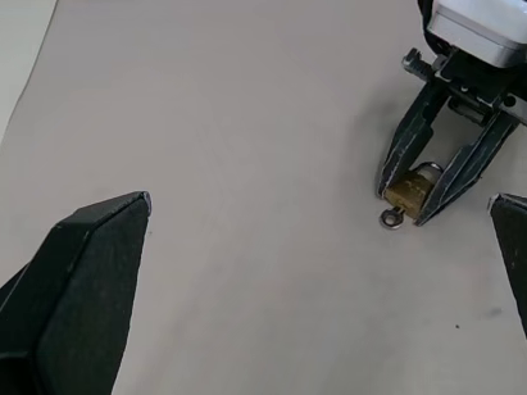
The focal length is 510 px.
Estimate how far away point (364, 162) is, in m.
0.323
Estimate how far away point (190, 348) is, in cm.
24.0
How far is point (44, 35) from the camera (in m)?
0.467
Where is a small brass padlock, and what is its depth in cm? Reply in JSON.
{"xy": [408, 195], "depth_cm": 28.9}
